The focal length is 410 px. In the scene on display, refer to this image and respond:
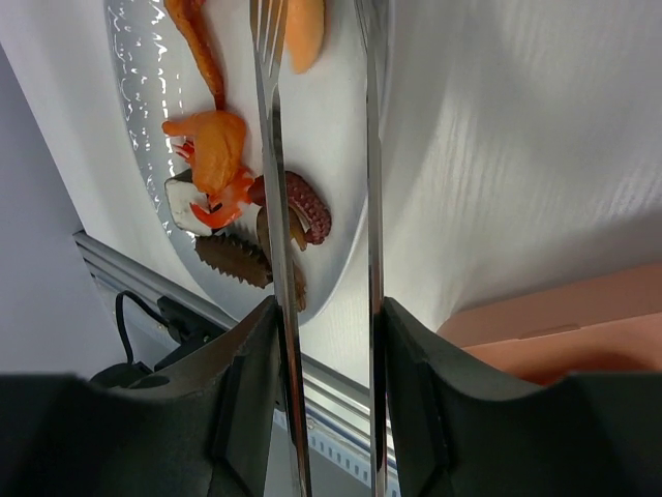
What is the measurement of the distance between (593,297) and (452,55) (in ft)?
0.375

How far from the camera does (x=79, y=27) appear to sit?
0.312 metres

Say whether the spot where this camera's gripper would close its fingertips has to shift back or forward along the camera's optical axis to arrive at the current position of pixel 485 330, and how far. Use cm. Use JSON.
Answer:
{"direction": "forward", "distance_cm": 4.1}

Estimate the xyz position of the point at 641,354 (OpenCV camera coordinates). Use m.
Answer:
(0.137, 0.045, 0.179)

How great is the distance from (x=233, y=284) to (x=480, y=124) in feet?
0.728

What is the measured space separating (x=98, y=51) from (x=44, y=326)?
476 millimetres

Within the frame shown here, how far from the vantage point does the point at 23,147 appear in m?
0.502

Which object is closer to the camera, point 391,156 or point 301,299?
point 391,156

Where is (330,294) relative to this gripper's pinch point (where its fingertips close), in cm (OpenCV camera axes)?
(-0.1, 0.5, 9.0)

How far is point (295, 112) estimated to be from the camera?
22.3 centimetres

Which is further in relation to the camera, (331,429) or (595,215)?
(331,429)

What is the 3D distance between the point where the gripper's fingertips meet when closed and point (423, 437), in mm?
74

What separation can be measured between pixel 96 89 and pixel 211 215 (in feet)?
0.591

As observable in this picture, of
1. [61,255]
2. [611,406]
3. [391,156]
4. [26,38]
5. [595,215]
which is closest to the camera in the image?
[611,406]

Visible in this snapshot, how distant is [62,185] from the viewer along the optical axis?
551 millimetres

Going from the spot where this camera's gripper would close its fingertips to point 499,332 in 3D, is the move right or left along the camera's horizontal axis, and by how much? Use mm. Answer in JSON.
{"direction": "right", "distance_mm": 75}

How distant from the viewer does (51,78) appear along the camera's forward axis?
0.381m

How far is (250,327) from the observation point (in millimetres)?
110

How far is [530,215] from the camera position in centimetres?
18.2

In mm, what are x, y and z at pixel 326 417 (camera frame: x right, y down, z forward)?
(-9, 161, 395)

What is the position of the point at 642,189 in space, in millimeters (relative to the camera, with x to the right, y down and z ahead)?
(117, -24, 152)

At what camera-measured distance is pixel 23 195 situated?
20.69 inches

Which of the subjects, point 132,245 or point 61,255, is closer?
point 132,245

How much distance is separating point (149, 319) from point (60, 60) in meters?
0.329

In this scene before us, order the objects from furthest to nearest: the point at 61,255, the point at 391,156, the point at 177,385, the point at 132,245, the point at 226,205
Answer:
the point at 61,255
the point at 132,245
the point at 226,205
the point at 391,156
the point at 177,385

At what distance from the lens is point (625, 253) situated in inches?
6.54

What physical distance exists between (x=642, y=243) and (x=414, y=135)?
0.106 meters
